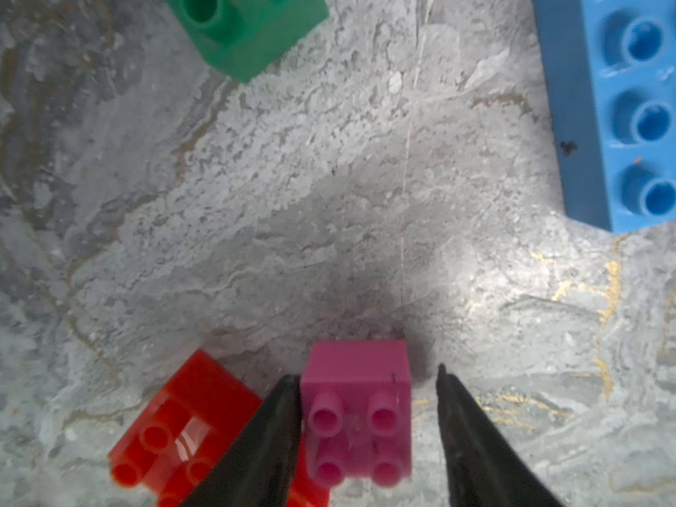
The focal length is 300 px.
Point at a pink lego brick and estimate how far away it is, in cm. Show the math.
Position in the image: (354, 385)
Edges: (303, 415), (410, 413)
Size in pixels = √((410 − 303)² + (415 − 413)²) = 107 px
Real size ≈ 3.0 cm
Distance from the camera = focal length × real size / size in pixels = 300 × 3.0 / 107 = 8.4 cm
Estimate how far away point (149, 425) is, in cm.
8.5
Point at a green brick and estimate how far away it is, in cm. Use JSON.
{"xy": [246, 9], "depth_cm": 6.8}
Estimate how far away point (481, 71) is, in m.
0.09
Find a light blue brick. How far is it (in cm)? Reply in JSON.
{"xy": [652, 98], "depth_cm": 7.0}
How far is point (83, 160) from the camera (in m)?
0.10
